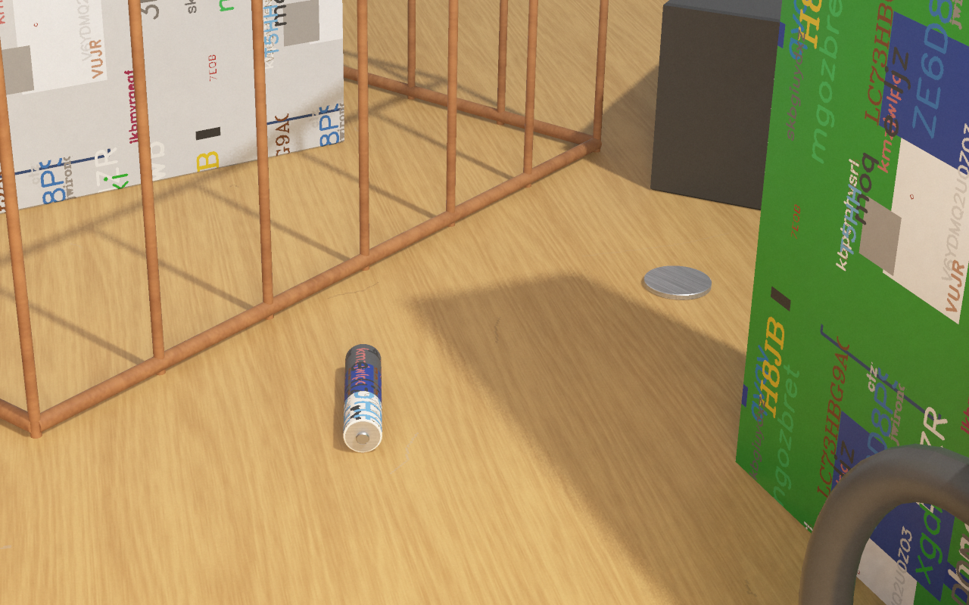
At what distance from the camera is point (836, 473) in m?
0.42

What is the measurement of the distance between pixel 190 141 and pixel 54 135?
5.3cm

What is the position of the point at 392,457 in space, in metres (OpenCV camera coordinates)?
(-0.025, 0.042, 0.470)

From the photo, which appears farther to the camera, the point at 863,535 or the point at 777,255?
the point at 777,255

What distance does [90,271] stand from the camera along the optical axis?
1.870 feet

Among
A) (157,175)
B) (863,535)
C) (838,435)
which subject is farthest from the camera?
(157,175)

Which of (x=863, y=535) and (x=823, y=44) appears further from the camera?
(x=823, y=44)

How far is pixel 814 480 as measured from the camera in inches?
17.12

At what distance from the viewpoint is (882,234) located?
391 mm

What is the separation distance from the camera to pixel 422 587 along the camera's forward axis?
1.370 feet

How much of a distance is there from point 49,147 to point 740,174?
0.24 meters

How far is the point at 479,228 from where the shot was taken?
0.61 metres

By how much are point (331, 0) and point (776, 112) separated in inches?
10.55

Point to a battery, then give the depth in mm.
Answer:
[362,398], 477 mm

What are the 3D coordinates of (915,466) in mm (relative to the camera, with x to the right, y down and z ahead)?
(72, 28, 292)

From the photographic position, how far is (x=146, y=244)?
1.608 ft

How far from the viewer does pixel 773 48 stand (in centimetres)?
60.0
